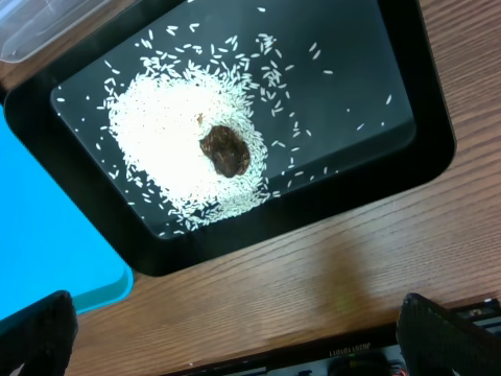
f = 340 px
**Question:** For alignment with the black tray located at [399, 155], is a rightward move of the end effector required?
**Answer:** Yes

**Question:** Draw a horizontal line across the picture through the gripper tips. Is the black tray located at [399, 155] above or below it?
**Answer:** Above

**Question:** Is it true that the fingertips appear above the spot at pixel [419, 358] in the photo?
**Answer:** Yes

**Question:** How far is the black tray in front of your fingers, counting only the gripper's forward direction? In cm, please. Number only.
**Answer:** 17.4

